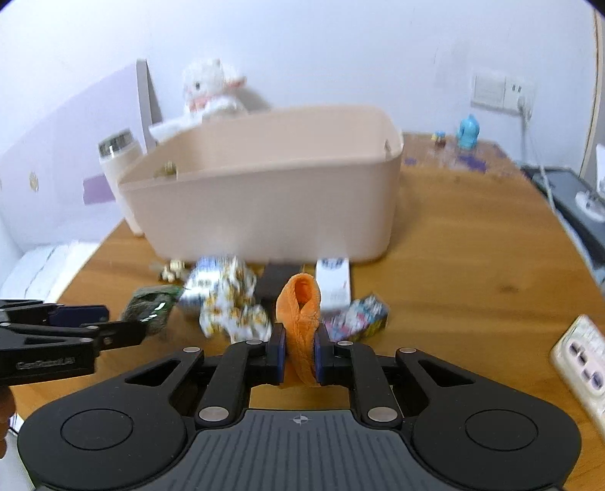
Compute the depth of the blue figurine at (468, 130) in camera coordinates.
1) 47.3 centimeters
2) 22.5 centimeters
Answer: 1
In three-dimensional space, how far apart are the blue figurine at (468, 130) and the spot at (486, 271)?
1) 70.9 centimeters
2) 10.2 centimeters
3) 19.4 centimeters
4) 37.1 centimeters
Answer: 4
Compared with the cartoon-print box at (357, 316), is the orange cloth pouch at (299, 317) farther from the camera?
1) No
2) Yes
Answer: 1
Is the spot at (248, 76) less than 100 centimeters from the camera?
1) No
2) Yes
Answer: 2
